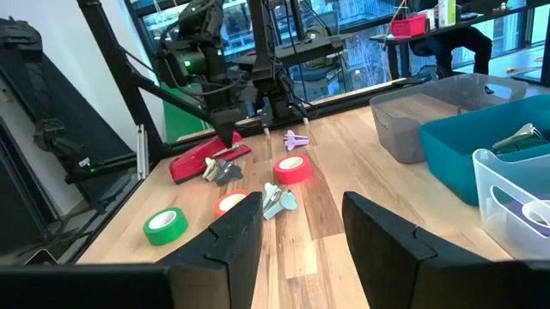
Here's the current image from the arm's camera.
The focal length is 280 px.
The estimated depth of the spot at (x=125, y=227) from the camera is 48 cm.
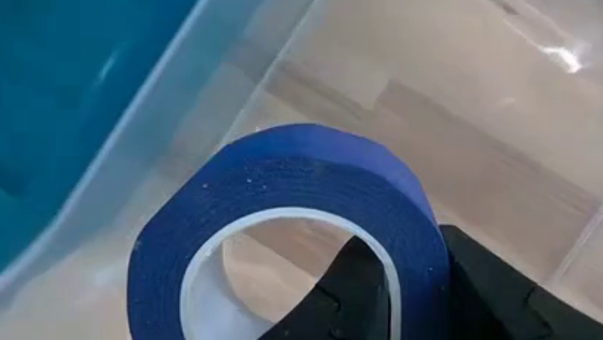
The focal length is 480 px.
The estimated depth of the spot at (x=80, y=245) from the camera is 17 cm.
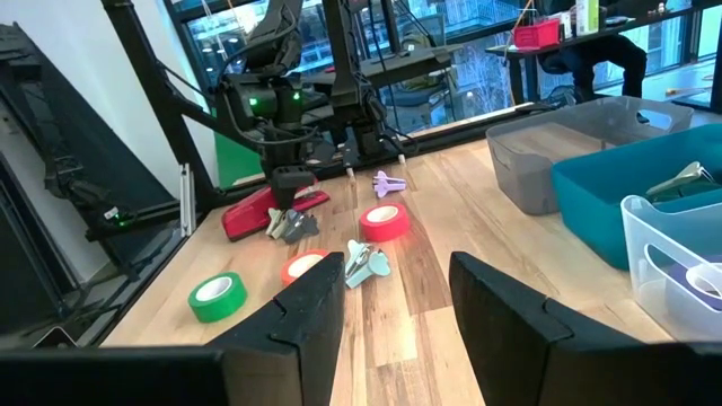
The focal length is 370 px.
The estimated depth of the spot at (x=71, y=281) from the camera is 271 cm.
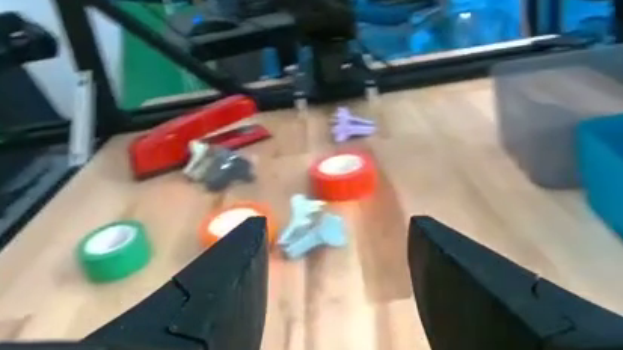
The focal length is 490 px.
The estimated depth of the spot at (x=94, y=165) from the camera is 68 cm.
